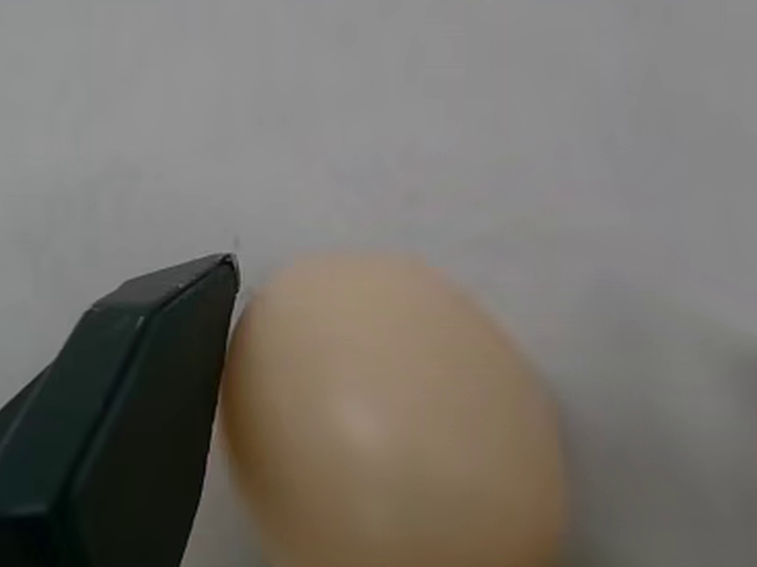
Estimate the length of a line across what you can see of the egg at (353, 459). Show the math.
Real size ≈ 3.6 cm
Edges: (247, 507), (538, 379)
Size in the image = √((538 − 247)² + (507 − 379)²) = 318 px
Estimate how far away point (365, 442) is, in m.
0.08
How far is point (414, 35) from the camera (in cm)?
14.7
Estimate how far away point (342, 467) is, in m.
0.08
